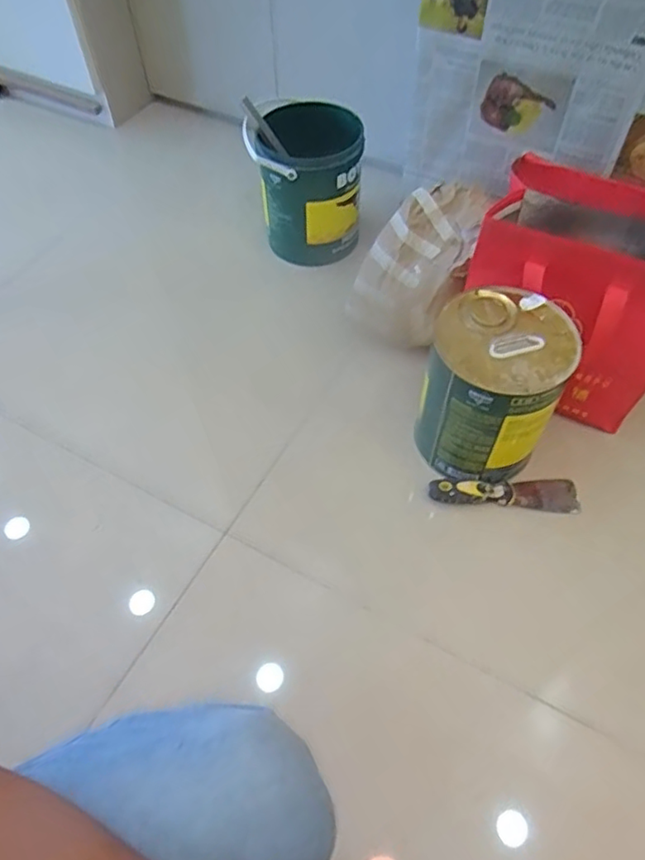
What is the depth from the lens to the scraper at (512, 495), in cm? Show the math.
Edges: (428, 496), (577, 496)
Actual span across the view ~ 19.5 cm
Apparent span = 577 - 428 = 149 px
Focal length ~ 600 px
Depth = focal length * actual span / apparent span = 600 * 19.5 / 149 = 78.5 cm
